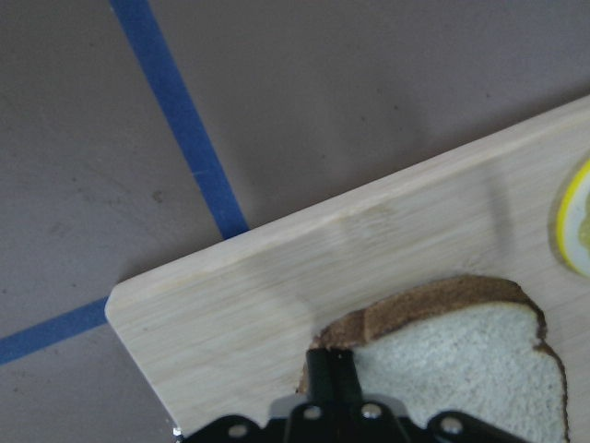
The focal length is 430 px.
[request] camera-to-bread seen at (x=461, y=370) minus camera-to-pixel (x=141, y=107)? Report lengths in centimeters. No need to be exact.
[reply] approximately 2 centimetres
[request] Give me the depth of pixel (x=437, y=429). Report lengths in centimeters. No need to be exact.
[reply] approximately 10 centimetres
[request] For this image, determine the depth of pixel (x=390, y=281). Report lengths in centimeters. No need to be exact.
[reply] approximately 15 centimetres
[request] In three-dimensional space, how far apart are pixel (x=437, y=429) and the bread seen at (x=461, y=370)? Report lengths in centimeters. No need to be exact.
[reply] approximately 6 centimetres
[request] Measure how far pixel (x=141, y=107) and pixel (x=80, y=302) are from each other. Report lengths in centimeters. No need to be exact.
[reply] approximately 7 centimetres
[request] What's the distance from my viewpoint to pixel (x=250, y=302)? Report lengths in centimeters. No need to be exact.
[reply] approximately 15 centimetres
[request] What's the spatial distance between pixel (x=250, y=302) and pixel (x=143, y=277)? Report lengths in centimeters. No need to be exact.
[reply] approximately 4 centimetres
